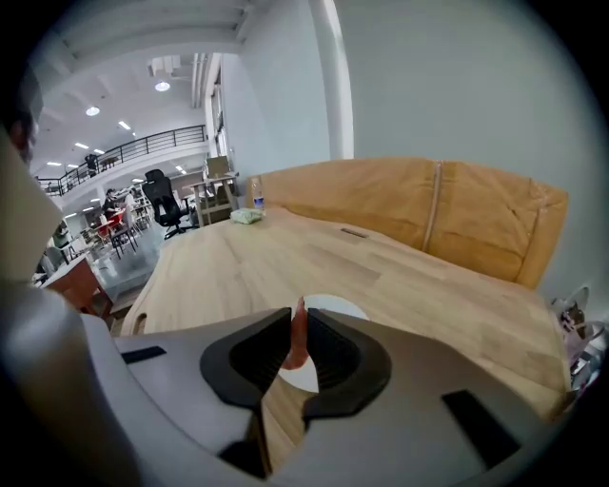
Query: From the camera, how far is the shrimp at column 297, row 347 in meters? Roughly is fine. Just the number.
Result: 0.10
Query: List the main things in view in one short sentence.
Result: There is a gripper, a pinkish-orange item, a white plate, a wooden table, a tan sofa, a bottle, a black office chair and a railing.
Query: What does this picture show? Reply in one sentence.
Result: A gripper holds a small pinkish-orange item over a white plate on a wooden table, with a tan sofa behind it and a large open indoor space to the left.
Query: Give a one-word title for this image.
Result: Gripping
